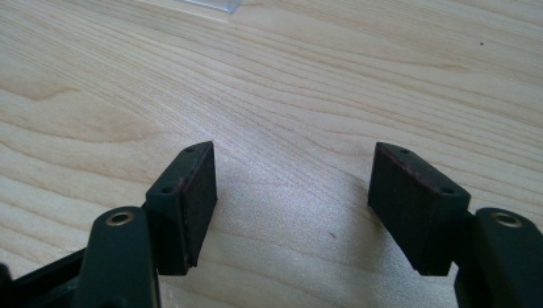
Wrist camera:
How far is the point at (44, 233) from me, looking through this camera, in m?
The point at (44, 233) sits about 0.105 meters away.
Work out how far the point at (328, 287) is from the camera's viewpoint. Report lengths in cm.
The depth is 9.8 centimeters.
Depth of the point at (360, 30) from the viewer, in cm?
Maybe 16.0 centimeters.
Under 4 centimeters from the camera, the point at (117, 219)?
No.
